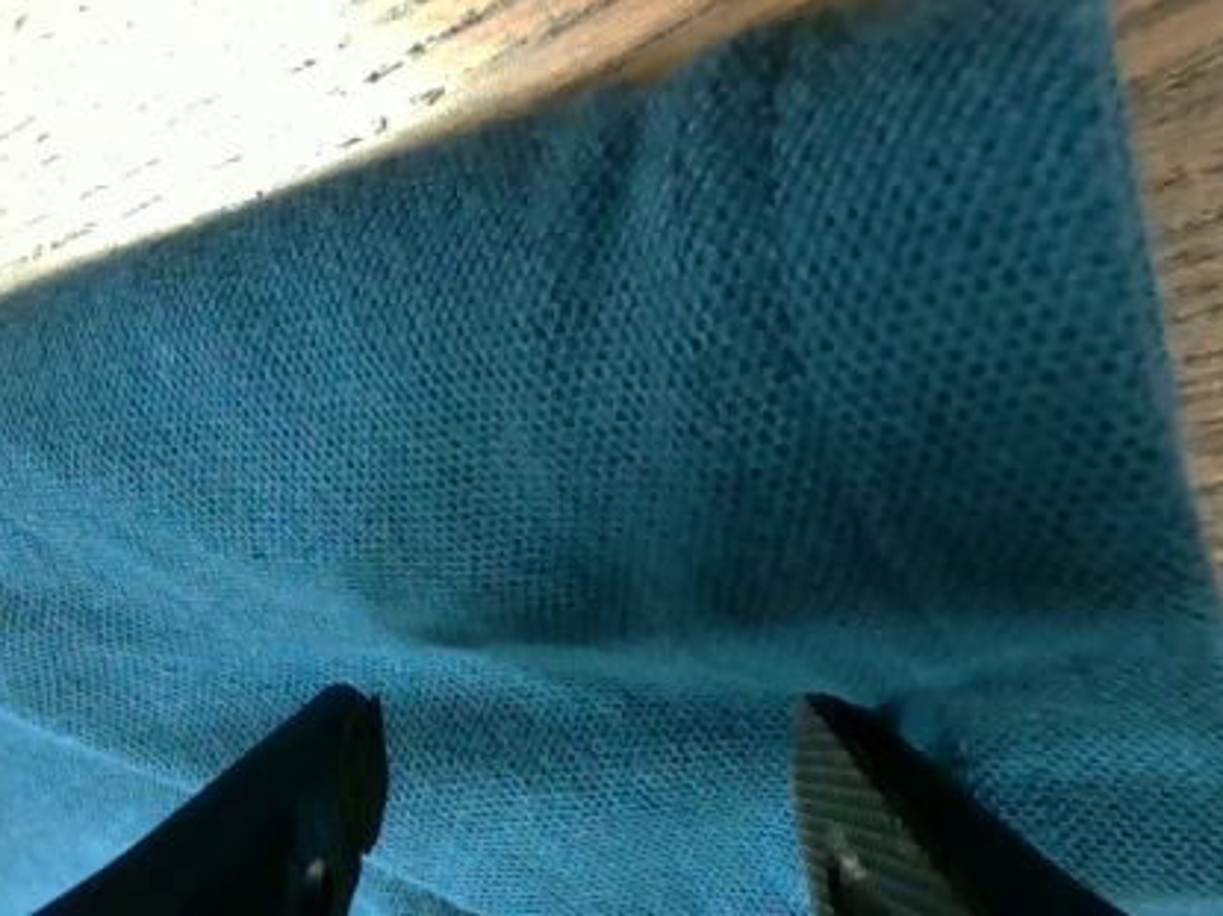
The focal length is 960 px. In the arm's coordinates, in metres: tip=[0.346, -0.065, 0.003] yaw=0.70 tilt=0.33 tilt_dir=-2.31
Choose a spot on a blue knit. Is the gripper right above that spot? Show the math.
Blue knit: at (629, 425)
Spot straight below the gripper: (613, 677)
Gap right in the picture ≈ 0.001 m
Gap up in the picture ≈ 0.033 m
Picture right, in the arm's axes = (cos(yaw), sin(yaw)) = (cos(0.70), sin(0.70)) = (0.765, 0.644)
Picture up, in the arm's axes = (-sin(yaw), cos(yaw)) = (-0.644, 0.765)
Move = gap right × picture right + gap up × picture up = 0.001 × (0.765, 0.644) + 0.033 × (-0.644, 0.765) = (-0.020, 0.026) m
New position = tip + move = (0.346, -0.065) + (-0.020, 0.026) = (0.326, -0.039) m
Length of the move = √((-0.020)² + 0.026²) = 0.033 m
Lined up (within 0.02 m)? 0.033 ≥ 0.02, so no
